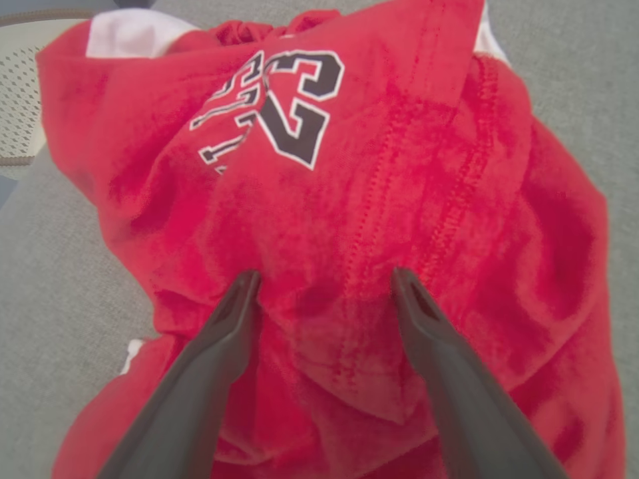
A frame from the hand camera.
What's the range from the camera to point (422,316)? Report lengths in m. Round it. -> Maybe 0.08 m.
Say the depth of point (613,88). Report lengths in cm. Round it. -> Somewhere near 16 cm.
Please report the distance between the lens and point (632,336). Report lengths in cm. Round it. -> Its depth is about 12 cm.
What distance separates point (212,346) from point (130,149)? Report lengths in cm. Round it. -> My estimate is 9 cm.
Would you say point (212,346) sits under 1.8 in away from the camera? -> Nope
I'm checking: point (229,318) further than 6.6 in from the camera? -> Nope
